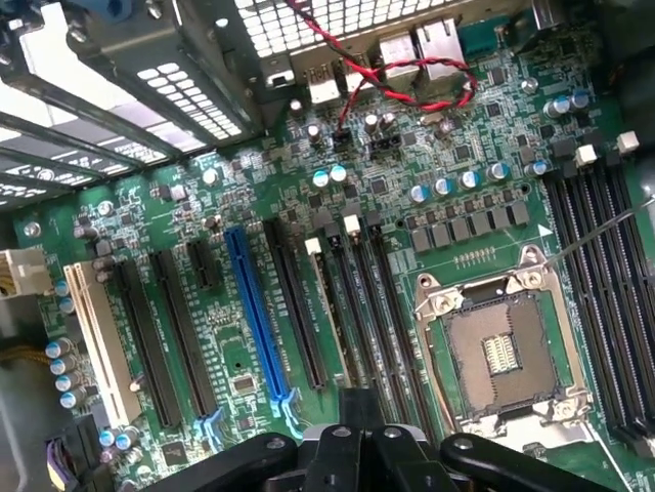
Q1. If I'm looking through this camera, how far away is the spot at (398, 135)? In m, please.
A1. 0.196 metres

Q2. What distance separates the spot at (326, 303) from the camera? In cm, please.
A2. 20.7 centimetres

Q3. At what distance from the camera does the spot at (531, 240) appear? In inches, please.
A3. 8.2 inches

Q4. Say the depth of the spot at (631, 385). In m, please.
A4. 0.206 metres

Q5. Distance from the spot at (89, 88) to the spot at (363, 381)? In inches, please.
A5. 6.8 inches

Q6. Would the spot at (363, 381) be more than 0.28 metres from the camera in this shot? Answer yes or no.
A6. no

